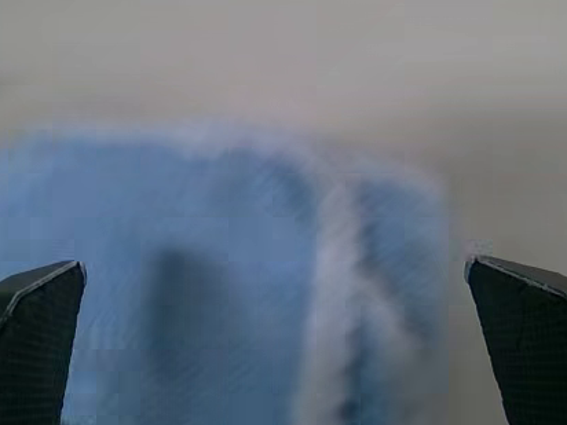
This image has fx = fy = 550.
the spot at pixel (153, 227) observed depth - 14 centimetres.
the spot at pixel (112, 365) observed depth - 12 centimetres.
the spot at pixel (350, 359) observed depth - 11 centimetres.
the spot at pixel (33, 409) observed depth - 7 centimetres.
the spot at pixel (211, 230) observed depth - 14 centimetres.
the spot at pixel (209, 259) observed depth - 13 centimetres.
